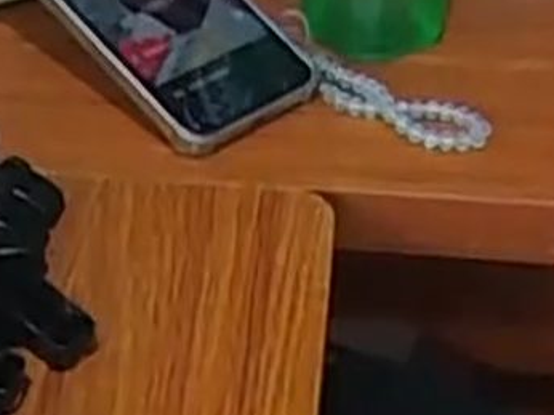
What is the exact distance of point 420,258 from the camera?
0.519 meters

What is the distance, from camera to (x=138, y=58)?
52.6 cm

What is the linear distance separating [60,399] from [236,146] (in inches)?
5.92

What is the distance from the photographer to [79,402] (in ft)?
1.333

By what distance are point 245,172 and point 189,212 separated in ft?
0.109

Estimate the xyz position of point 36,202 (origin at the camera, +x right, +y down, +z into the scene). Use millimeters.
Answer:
(-92, -2, 474)

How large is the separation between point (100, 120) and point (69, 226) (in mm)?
77

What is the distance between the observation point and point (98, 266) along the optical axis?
45.7 centimetres

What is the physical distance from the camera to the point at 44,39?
0.580 m

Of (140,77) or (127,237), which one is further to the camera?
(140,77)

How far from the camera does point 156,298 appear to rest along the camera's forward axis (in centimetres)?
44.4

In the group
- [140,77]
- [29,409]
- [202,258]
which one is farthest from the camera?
[140,77]

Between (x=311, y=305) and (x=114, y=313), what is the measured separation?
0.231ft

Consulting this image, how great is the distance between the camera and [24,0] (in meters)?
0.587

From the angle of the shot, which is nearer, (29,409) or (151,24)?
(29,409)

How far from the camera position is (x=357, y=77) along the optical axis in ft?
1.795

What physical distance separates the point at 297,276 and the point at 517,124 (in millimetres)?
142

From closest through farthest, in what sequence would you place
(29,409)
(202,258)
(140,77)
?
(29,409) → (202,258) → (140,77)

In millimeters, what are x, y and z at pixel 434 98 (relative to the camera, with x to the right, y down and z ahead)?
(69, -47, 544)

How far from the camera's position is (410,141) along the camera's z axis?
0.529 meters

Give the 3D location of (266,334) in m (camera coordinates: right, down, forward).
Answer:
(-0.004, 0.044, 0.432)

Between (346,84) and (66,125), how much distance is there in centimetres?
12.3

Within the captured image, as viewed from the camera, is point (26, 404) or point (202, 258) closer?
point (26, 404)
